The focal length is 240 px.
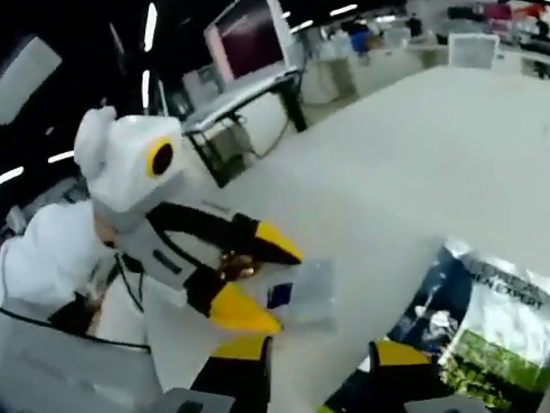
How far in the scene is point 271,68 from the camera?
0.49 m

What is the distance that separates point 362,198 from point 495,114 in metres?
0.32

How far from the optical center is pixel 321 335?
0.469 feet

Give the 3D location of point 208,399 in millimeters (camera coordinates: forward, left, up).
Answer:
(54, 25, -58)

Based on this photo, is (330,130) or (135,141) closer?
(135,141)

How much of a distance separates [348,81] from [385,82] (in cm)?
83.5

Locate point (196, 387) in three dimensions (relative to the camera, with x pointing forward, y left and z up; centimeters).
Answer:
(6.3, 3.2, -6.2)

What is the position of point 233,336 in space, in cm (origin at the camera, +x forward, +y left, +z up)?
(17.7, 3.9, -10.7)

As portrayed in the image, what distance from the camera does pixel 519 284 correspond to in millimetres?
86

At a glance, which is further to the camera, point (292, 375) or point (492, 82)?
point (492, 82)

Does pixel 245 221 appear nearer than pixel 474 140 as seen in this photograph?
Yes

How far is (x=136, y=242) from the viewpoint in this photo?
0.490 ft

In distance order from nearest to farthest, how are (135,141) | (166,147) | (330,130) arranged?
(135,141) < (166,147) < (330,130)

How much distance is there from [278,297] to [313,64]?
3.50 metres

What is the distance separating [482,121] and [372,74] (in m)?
2.46

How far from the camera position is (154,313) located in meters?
0.25

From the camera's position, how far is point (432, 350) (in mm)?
94

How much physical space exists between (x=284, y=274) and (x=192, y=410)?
0.16 meters

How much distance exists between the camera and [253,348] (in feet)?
0.29

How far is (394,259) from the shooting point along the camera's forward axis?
0.16m

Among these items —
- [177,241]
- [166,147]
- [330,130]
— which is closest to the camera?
[166,147]

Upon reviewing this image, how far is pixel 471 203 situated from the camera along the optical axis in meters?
0.16

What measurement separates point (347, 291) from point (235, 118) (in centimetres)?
77.3
